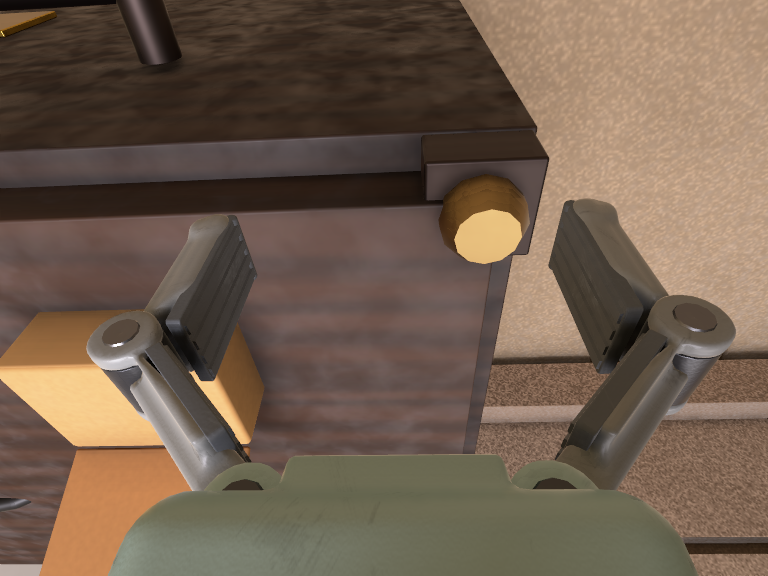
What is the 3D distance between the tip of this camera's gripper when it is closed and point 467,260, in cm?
11.6

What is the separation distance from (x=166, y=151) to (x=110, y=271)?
8.5cm

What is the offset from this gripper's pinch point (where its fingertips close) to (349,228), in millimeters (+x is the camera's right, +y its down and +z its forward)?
(-25, -19, 116)

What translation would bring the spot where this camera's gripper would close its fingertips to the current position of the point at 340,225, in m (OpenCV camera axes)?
(-0.030, -0.021, 0.114)

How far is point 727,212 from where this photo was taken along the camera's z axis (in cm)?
115.7

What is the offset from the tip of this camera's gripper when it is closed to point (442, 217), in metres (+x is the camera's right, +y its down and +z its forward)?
(0.028, -0.023, 0.102)

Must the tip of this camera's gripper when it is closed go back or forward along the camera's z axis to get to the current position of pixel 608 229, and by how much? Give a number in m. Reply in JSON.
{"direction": "back", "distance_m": 0.024}

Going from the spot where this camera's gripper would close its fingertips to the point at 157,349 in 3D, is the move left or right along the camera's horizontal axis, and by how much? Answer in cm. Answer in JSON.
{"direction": "left", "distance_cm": 5.3}

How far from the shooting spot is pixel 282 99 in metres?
0.305

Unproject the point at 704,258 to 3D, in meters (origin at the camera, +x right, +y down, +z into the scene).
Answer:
(0.941, -0.087, 1.265)

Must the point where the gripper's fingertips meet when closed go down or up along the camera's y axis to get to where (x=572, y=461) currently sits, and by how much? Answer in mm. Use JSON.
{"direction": "down", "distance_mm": 46}

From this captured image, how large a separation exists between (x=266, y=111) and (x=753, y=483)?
170.9 centimetres

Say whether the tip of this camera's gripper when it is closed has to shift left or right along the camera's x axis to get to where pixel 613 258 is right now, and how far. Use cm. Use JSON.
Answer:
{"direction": "right", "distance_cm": 5.0}

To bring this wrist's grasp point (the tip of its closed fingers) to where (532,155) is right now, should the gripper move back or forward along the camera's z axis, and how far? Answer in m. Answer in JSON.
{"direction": "forward", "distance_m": 0.092}

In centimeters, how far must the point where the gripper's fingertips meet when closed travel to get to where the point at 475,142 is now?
13.5

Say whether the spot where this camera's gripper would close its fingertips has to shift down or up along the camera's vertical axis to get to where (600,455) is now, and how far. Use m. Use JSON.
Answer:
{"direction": "down", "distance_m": 0.045}

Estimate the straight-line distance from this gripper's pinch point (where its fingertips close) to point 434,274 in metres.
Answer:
0.142

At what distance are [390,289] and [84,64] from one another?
371mm

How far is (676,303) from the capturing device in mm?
91

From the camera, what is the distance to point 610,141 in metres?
1.028
